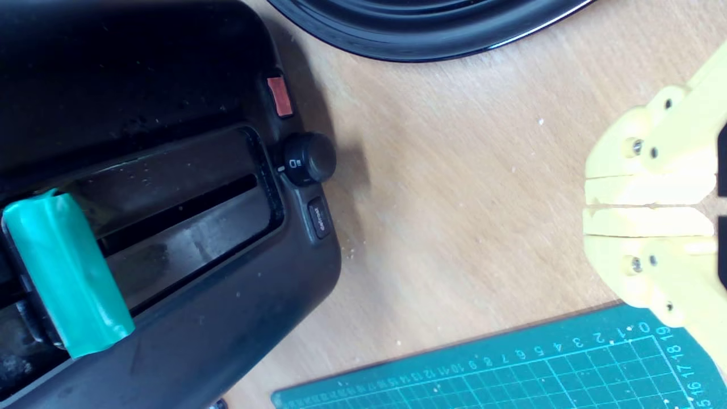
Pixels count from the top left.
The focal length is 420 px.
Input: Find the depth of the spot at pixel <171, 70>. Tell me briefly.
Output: That's 229 millimetres.
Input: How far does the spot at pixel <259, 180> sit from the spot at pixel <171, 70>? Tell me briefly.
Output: 81 millimetres or so.
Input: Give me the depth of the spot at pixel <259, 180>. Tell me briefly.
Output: Somewhere near 273 millimetres.
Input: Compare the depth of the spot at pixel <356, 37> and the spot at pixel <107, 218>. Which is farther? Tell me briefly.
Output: The spot at pixel <356, 37>, it's more distant.
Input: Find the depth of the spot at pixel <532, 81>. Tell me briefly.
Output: About 255 millimetres from the camera.
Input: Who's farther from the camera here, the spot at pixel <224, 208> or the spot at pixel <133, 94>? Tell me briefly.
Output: The spot at pixel <224, 208> is further away.
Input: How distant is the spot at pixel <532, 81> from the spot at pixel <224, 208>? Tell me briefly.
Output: Close to 200 millimetres.
